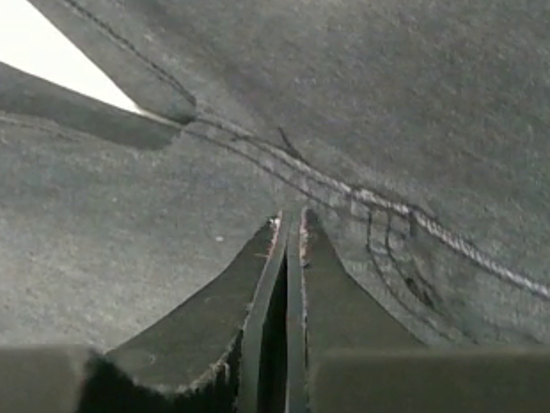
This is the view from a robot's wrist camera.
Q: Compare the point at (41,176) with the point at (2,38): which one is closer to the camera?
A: the point at (41,176)
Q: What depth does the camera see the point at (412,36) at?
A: ~22.5 centimeters
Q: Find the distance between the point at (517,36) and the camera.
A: ~21.4 centimeters
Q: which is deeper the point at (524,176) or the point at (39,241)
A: the point at (39,241)
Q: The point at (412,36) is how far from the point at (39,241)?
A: ~14.7 centimeters
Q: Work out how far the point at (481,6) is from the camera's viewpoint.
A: ~21.9 centimeters
